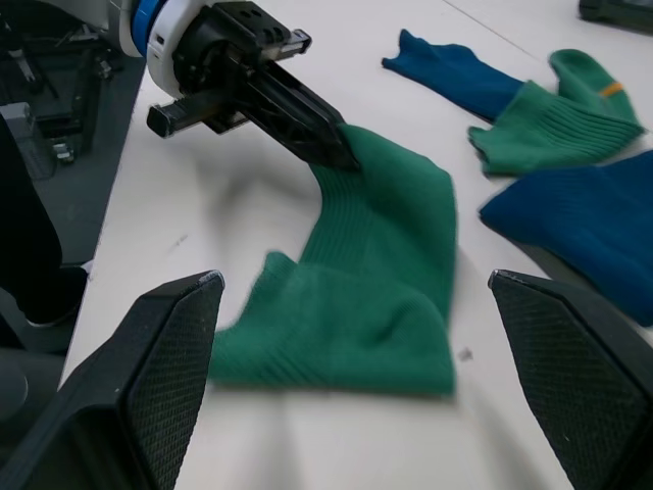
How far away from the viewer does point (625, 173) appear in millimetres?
241

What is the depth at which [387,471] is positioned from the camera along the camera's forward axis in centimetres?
13.7

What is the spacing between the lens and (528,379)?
0.285 ft

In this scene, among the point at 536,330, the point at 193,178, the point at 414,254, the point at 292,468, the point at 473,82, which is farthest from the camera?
the point at 473,82

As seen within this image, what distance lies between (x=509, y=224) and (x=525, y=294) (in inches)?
5.47

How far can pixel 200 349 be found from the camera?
0.285ft

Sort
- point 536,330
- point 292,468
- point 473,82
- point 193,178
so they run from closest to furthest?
point 536,330
point 292,468
point 193,178
point 473,82

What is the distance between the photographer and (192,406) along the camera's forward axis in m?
0.081

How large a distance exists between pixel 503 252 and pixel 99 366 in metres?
0.198

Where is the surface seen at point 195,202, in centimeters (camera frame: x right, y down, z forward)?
(-7.8, -2.6, 23.7)

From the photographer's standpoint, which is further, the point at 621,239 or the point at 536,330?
the point at 621,239

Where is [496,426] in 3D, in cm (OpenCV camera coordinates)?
(6.4, 6.7, 14.6)

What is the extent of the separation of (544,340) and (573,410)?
1.4 centimetres

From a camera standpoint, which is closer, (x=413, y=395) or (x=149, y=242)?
(x=413, y=395)

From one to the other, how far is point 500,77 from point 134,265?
334 mm

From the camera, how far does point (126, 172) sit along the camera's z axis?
10.21 inches

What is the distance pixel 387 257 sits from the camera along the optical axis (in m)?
0.194

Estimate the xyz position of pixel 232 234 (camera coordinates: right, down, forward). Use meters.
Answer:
(-0.052, -0.006, 0.219)

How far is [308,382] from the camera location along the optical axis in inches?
6.05

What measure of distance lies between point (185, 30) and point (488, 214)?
186 millimetres

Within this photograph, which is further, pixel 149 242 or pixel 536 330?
pixel 149 242

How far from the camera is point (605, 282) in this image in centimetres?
17.0

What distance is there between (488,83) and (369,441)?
31.5 cm
